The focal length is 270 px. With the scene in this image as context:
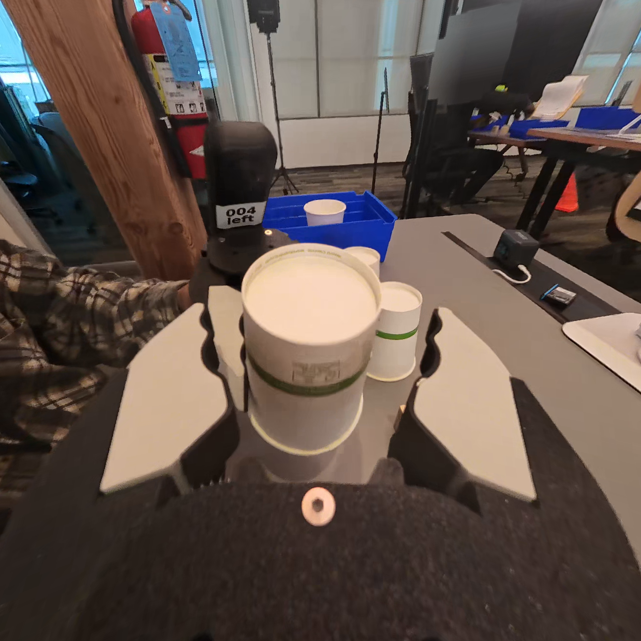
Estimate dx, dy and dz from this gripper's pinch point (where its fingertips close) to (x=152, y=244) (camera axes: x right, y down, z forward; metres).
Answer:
(-0.473, -0.204, 0.612)

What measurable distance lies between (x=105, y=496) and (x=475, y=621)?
6.7cm

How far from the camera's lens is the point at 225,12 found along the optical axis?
3408 mm

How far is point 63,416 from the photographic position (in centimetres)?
30.7

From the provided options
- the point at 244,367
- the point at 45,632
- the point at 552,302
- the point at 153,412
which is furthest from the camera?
the point at 552,302

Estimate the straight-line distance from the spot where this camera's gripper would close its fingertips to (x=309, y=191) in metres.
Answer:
4.080

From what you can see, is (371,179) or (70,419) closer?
(70,419)

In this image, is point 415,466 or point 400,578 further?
point 415,466

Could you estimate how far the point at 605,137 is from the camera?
144.4 centimetres

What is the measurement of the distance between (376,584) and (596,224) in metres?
3.862

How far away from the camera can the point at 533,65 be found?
332.6cm

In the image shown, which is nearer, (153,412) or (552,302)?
(153,412)

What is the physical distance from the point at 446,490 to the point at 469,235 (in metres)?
0.791

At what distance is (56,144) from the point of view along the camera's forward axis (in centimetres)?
220.1

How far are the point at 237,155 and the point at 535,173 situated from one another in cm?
570.8

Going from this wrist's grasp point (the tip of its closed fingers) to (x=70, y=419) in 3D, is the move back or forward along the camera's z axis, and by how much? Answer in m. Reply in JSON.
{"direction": "forward", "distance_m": 0.167}

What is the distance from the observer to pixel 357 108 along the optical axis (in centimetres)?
439.9

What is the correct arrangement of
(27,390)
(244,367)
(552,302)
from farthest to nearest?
(552,302) > (27,390) > (244,367)

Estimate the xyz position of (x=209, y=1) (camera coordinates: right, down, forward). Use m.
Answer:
(-1.376, -3.955, 3.334)

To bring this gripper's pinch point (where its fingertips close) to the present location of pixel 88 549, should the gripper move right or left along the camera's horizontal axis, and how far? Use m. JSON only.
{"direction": "left", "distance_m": 0.040}

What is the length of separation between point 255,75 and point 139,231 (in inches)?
176.28

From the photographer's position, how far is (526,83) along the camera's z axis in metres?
3.440

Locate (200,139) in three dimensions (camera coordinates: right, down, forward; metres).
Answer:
(-0.298, -0.448, 0.666)

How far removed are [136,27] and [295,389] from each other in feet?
2.686

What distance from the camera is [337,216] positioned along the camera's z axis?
21.72 inches

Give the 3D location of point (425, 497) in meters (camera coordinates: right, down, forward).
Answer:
(0.020, 0.033, 0.051)

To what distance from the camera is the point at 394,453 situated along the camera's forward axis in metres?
0.273
